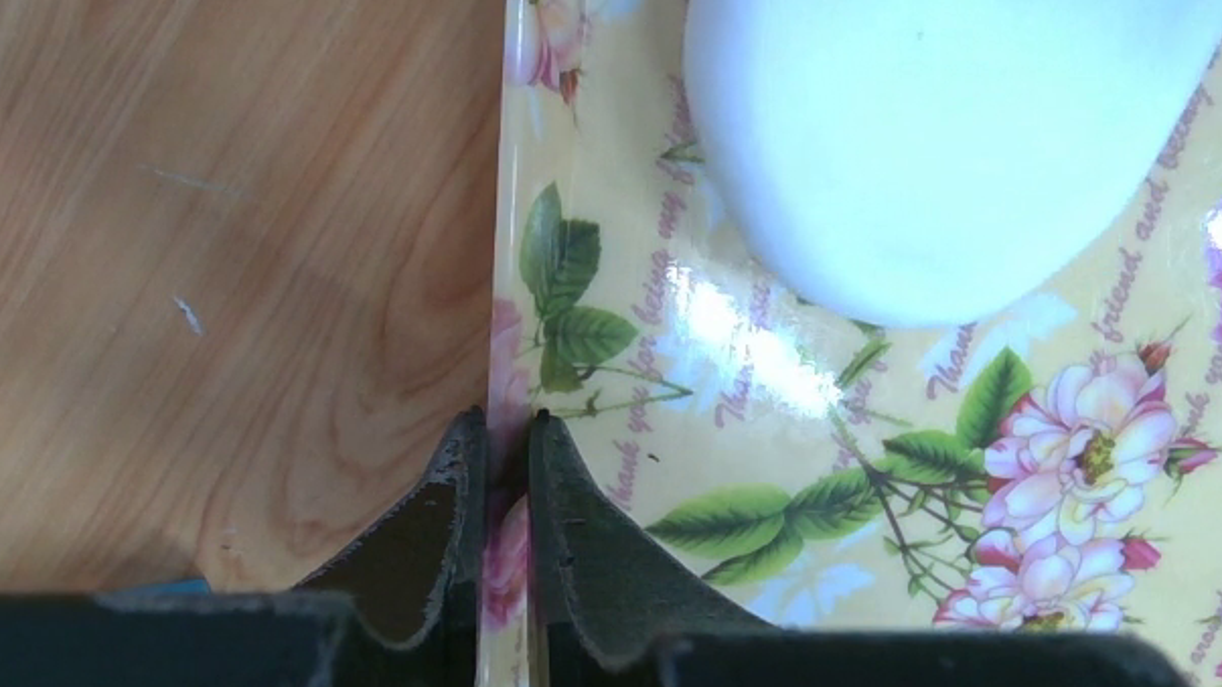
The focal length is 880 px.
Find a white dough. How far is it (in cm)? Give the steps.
Location: (965, 5)
Endpoints: (685, 80), (1198, 80)
Apparent span = 1198 - 685 = 513 px
True span ≈ 6.6 cm
Distance from the camera = focal length × true span / apparent span = 880 × 6.6 / 513 = 11.3 cm
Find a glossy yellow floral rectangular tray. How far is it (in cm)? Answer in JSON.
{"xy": [1107, 436], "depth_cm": 15.2}
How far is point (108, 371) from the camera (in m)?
0.149
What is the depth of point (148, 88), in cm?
13.2
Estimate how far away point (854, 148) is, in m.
0.111
